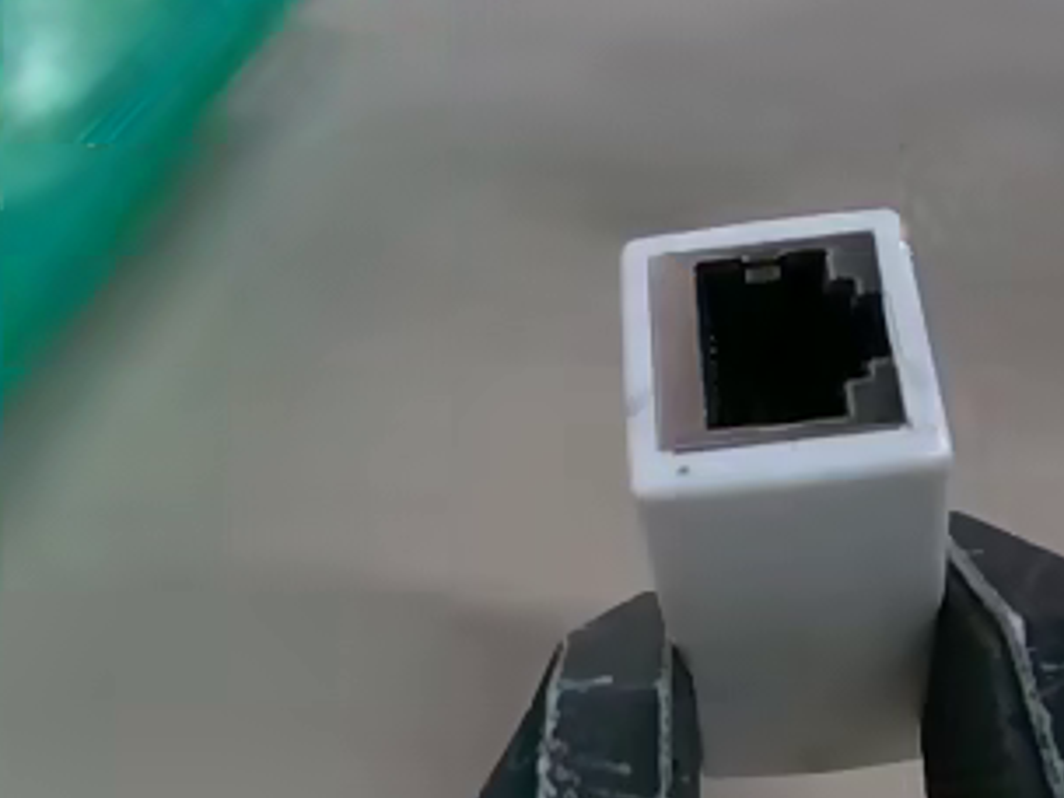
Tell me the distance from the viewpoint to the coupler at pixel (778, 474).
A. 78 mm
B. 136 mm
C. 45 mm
A
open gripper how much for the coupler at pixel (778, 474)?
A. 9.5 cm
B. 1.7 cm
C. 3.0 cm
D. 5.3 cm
B
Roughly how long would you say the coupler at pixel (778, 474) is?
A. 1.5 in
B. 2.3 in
A
